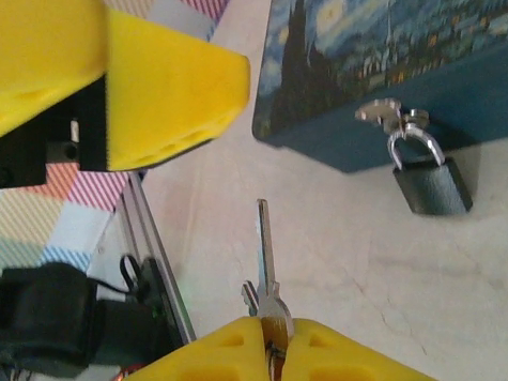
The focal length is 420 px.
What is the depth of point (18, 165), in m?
0.139
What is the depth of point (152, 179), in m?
0.592
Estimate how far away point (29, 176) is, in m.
0.143
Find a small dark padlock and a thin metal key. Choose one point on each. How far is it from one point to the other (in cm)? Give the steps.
Small dark padlock: pixel (431, 183), depth ≈ 20.1 cm
Thin metal key: pixel (272, 311), depth ≈ 8.8 cm
Gap across the image ≈ 8.2 cm
Depth gap = 20.1 − 8.8 = 11.3 cm
Distance = √(gap across the image² + depth gap²) = √(8.2² + 11.3²) = 14.0 cm
